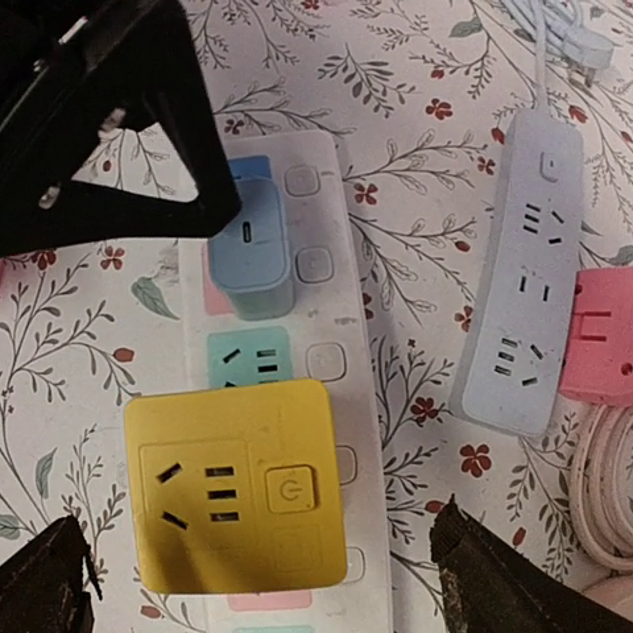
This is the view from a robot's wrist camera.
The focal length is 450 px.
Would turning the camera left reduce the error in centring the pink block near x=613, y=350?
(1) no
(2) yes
(1) no

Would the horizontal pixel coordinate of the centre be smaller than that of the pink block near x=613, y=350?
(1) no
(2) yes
(2) yes

